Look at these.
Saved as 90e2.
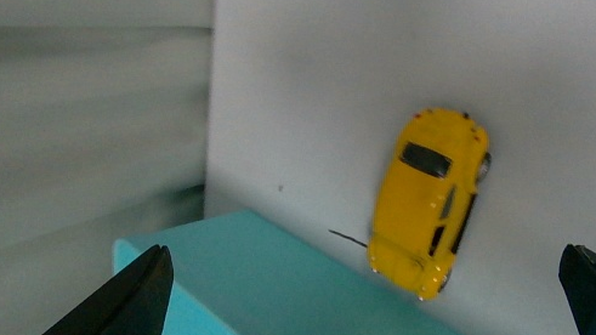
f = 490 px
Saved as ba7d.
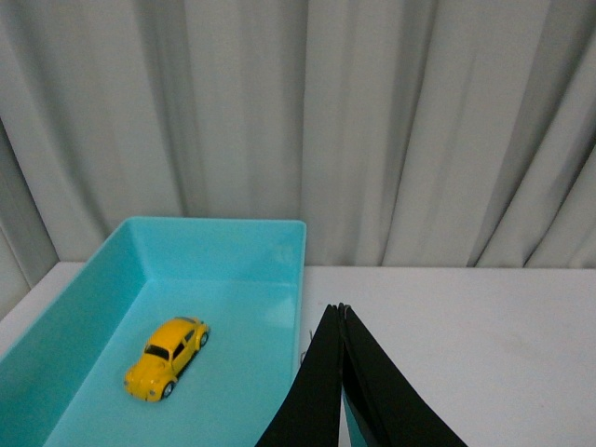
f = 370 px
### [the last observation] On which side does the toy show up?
left

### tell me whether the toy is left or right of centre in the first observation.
right

